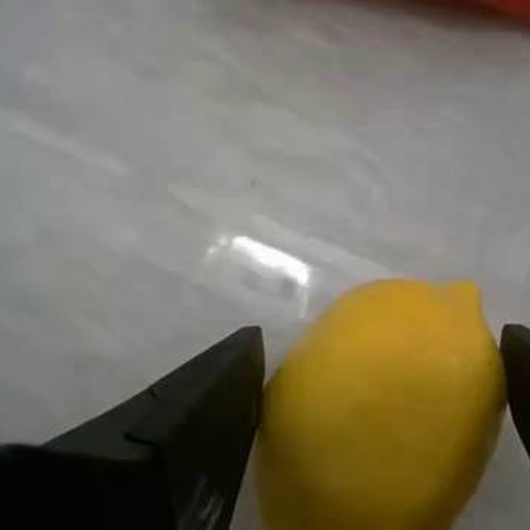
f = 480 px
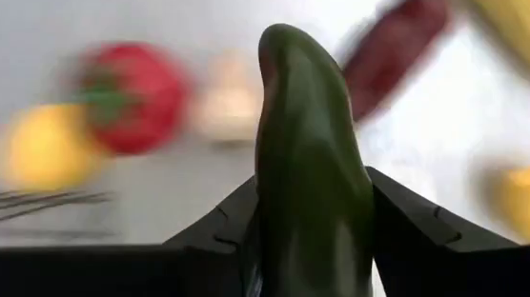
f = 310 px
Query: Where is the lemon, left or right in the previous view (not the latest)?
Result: right
